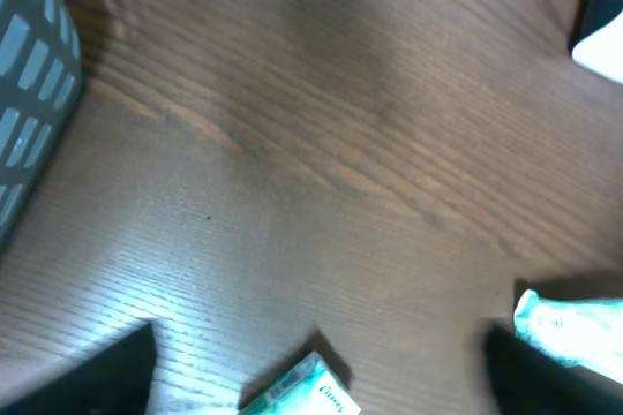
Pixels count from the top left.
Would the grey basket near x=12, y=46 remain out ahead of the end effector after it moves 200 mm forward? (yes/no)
no
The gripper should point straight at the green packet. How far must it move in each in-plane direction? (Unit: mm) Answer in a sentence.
6 mm to the left and 164 mm down should do it.
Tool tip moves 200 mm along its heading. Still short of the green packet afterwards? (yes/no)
no
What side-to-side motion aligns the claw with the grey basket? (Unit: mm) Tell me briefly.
116 mm to the left, more or less.
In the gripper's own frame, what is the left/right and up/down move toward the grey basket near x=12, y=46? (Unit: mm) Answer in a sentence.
To line the gripper up with the grey basket near x=12, y=46 in its own frame, it should move 116 mm to the left and 65 mm up.
